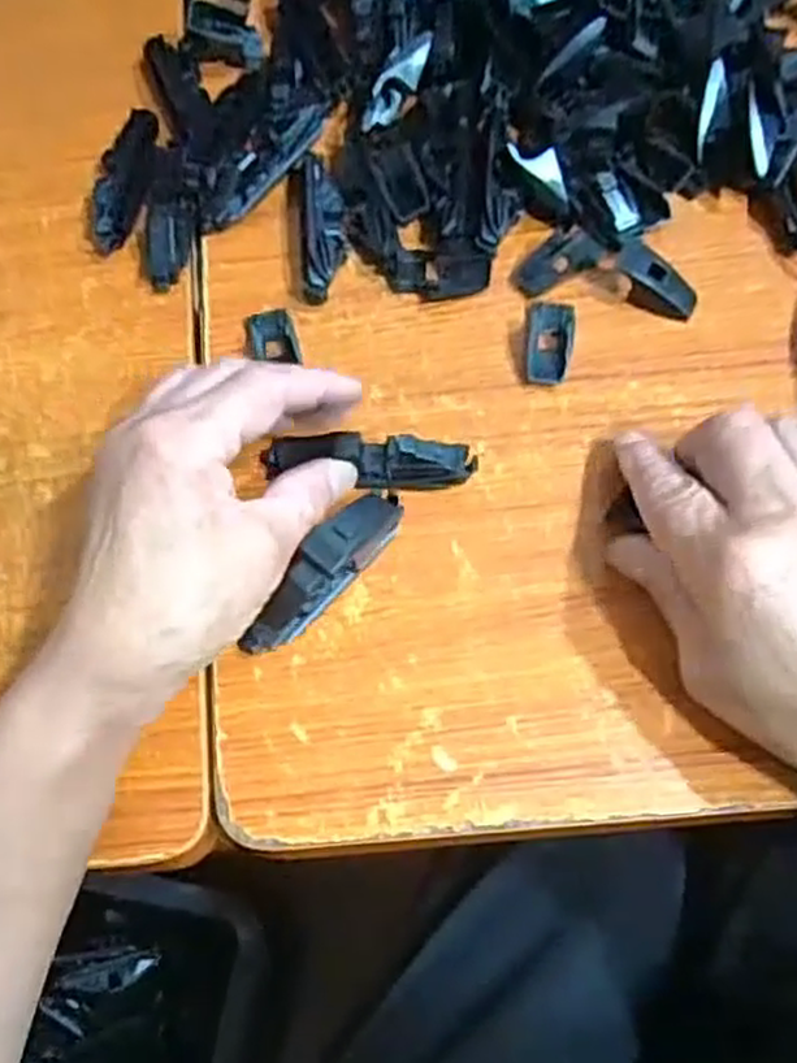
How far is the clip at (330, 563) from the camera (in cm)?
34.6
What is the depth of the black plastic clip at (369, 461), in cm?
36.5
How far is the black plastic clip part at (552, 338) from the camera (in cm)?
38.9
